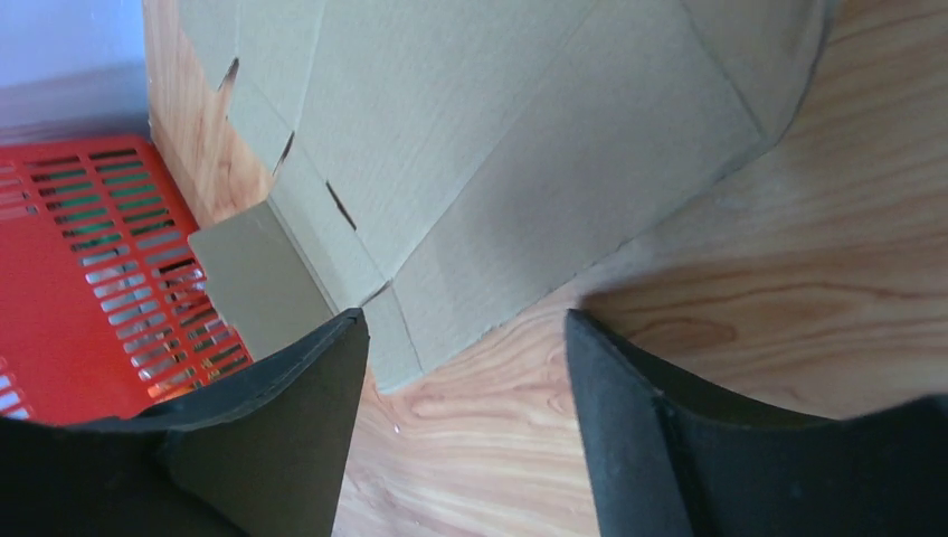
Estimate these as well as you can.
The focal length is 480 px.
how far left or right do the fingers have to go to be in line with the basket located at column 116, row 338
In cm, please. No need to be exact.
left: 33 centimetres
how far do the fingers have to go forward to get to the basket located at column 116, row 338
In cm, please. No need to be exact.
15 centimetres
